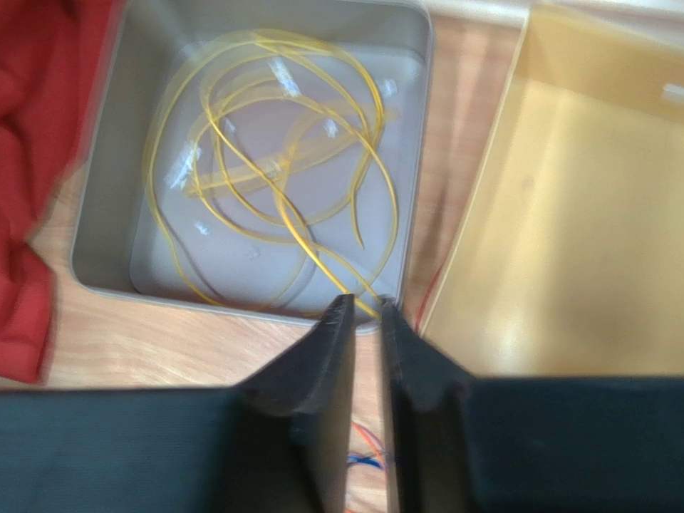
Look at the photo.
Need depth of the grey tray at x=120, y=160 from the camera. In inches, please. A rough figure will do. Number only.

11

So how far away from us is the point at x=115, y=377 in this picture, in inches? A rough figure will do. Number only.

12

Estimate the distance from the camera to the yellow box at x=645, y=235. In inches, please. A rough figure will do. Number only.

11

